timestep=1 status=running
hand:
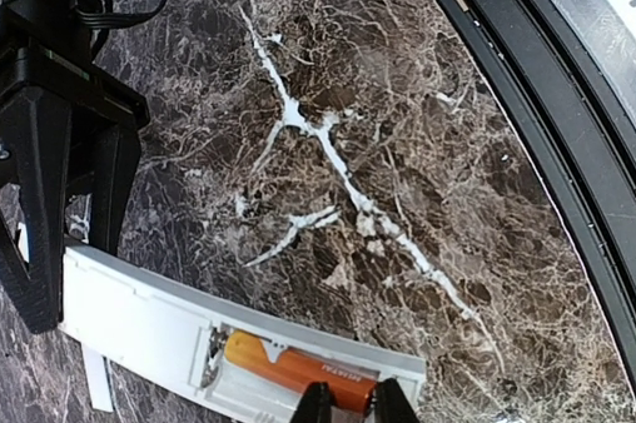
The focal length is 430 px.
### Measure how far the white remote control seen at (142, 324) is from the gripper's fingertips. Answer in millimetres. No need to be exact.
65 mm.

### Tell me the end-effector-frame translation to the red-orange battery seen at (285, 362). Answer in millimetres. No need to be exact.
17 mm to the left, then 1 mm up, then 10 mm forward.

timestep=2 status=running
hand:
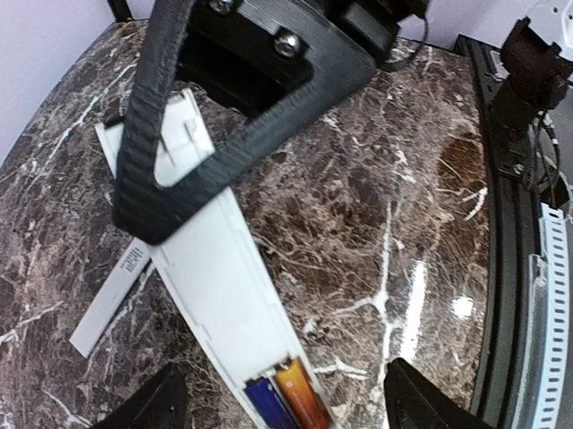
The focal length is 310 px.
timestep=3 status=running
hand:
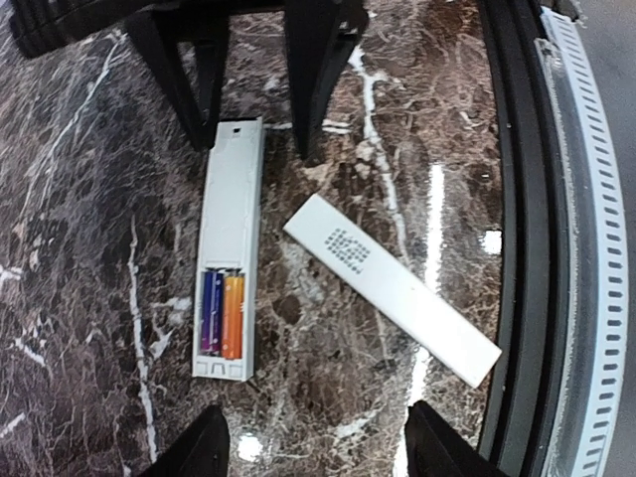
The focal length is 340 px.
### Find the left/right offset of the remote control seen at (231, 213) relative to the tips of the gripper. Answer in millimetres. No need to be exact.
45 mm to the left.

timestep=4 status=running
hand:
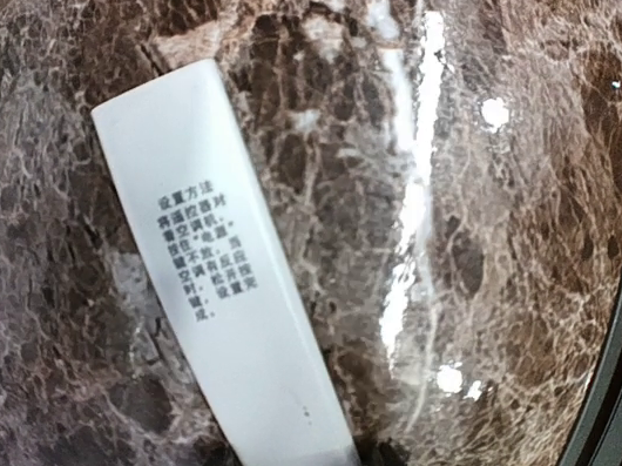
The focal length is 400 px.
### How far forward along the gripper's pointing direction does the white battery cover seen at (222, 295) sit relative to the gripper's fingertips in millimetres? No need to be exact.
9 mm.

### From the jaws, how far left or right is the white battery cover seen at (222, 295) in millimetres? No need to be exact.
17 mm to the left.

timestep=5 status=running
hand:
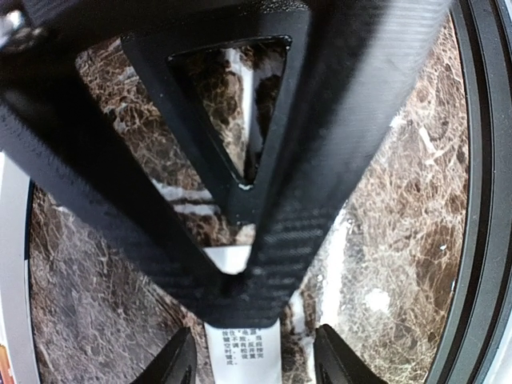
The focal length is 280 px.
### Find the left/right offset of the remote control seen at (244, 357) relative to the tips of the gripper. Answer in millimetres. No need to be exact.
4 mm to the left.

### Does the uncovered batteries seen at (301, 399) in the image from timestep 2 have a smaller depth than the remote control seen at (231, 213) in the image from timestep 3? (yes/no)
Yes.

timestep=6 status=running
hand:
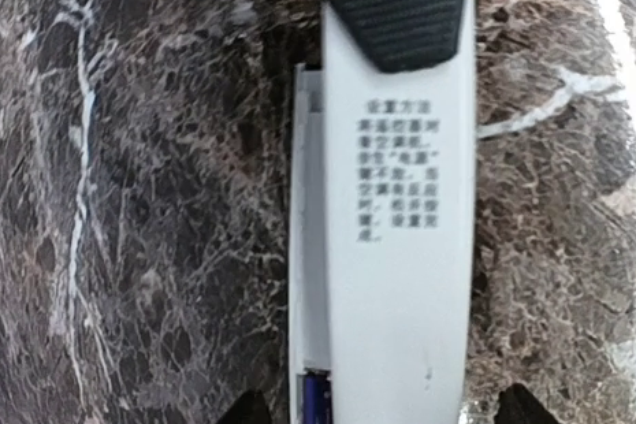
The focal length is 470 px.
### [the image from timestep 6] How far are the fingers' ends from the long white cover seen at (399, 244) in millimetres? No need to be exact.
39 mm.

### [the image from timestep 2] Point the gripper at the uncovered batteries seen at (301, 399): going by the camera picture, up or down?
Down.

